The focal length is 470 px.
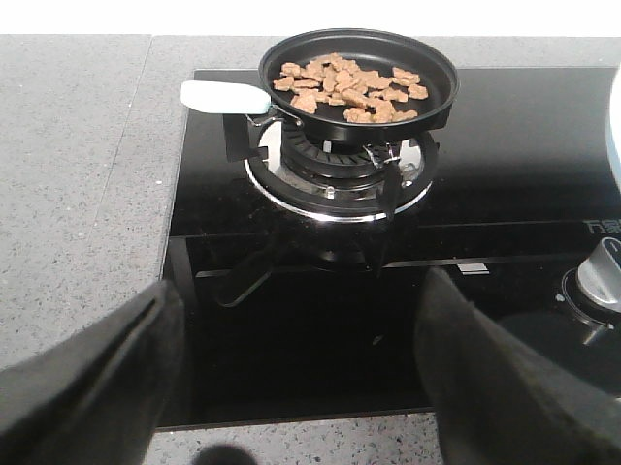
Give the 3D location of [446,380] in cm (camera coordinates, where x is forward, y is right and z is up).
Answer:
(9.7, 2.8, -3.5)

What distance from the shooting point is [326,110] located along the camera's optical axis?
1.278 feet

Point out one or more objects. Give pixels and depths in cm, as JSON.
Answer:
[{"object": "black frying pan", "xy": [437, 92], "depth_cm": 40.9}]

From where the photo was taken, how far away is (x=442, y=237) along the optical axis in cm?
38.4

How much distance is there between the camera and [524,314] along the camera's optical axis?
1.095ft

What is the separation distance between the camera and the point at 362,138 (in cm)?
34.7

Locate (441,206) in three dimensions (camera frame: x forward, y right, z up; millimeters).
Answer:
(410, 112, 4)

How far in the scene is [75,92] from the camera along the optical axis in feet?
1.711

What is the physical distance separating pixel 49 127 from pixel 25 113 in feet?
0.127

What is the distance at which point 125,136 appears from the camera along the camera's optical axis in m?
0.470

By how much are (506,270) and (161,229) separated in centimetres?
27.0

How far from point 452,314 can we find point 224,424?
21.8 centimetres

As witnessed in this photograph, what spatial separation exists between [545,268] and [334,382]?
189 millimetres

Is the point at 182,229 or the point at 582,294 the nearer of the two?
the point at 582,294

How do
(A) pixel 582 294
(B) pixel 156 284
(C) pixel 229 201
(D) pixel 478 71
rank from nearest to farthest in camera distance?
1. (B) pixel 156 284
2. (A) pixel 582 294
3. (C) pixel 229 201
4. (D) pixel 478 71

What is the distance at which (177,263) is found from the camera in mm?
354

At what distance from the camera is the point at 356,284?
1.138 ft

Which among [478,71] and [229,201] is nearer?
[229,201]
